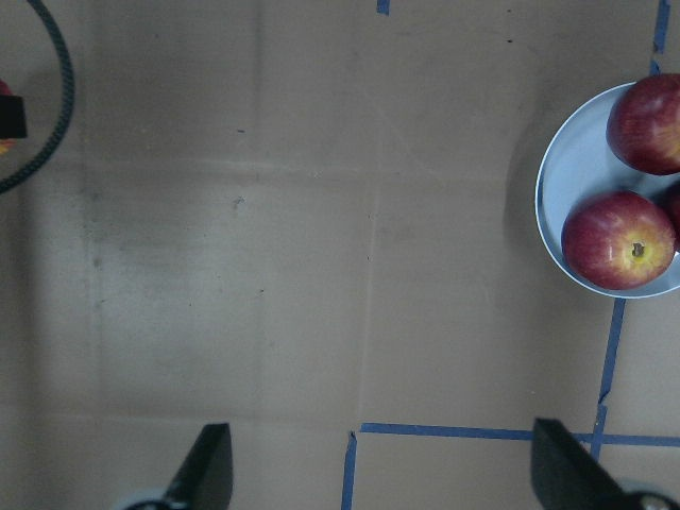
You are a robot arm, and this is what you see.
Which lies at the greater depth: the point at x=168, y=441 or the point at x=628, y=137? point at x=168, y=441
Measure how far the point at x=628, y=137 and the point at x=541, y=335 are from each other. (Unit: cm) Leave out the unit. 18.4
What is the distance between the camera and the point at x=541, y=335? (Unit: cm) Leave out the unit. 45.4
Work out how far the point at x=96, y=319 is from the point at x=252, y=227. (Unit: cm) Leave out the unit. 16.5
